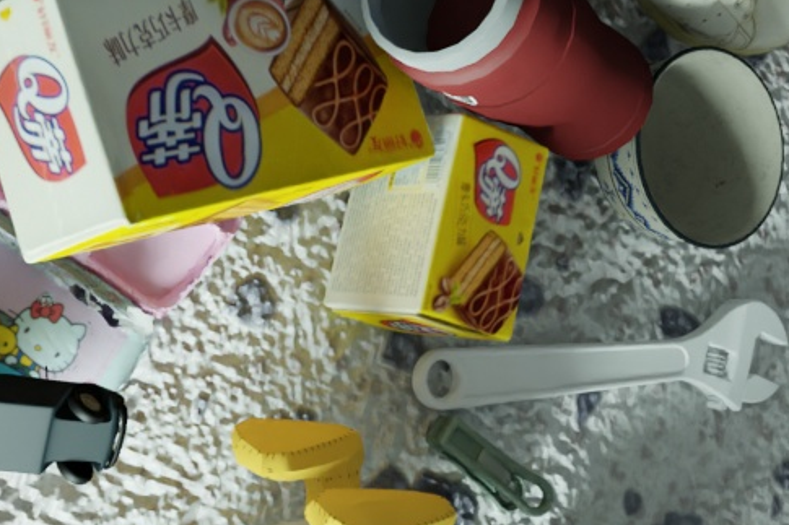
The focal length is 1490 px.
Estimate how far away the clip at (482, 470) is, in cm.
81.0
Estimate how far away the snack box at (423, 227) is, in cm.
77.0
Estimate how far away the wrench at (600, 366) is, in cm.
86.3
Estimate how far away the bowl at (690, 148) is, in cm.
87.0
